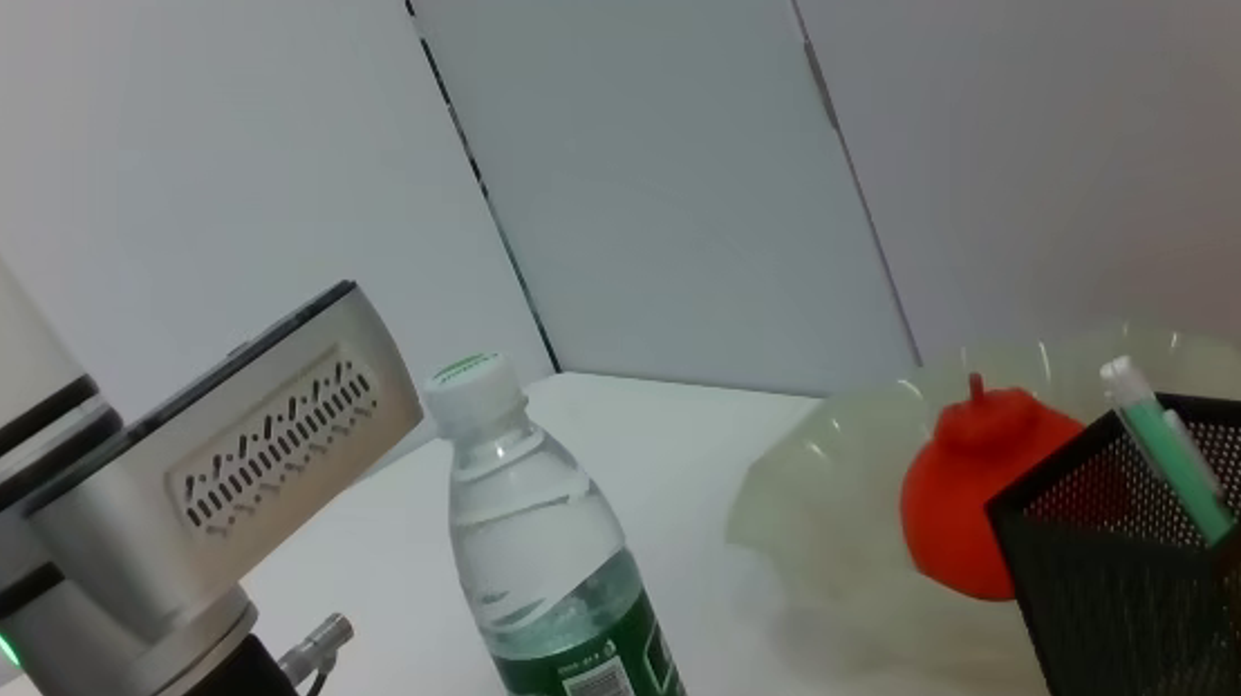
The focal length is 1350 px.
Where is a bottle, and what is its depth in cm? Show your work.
Position in the image: (563, 618)
Endpoints: (476, 621), (632, 559)
Apparent size = √((632 - 476)² + (621 - 559)²) = 168 px
Real size ≈ 5.8 cm
Distance = focal length · real size / apparent size = 1350 · 5.8 / 168 = 46.6 cm
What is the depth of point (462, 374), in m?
0.459
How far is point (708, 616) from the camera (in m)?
0.617
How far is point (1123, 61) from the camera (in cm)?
55.0
